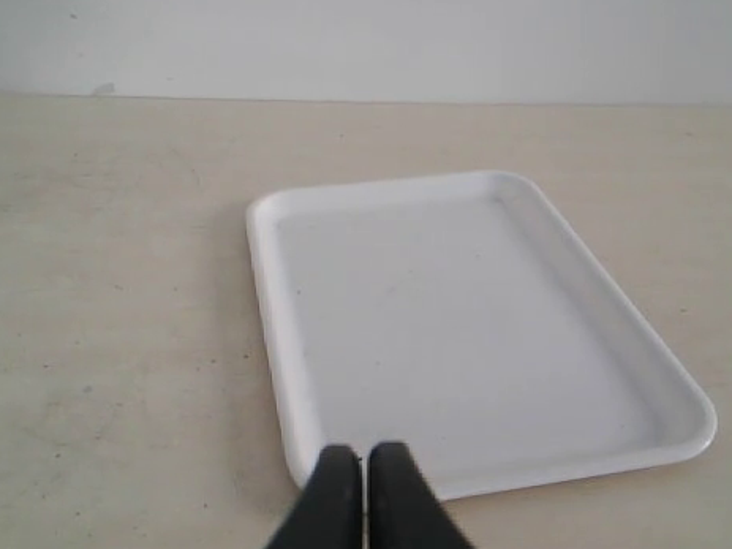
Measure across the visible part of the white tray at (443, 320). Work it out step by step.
True span ≈ 19.6 cm
Edges: (268, 359), (631, 304)
Span in pixels = sqrt((631 - 268)^2 + (359 - 304)^2) = 367 px
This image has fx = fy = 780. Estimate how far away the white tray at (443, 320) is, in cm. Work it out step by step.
Depth = focal length * true span / span in pixels = 780 * 19.6 / 367 = 41.7 cm
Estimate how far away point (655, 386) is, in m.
0.384
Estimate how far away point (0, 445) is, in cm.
35.2
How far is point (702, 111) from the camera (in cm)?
67.8
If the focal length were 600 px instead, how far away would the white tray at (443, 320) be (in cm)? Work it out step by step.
Depth = focal length * true span / span in pixels = 600 * 19.6 / 367 = 32.0 cm
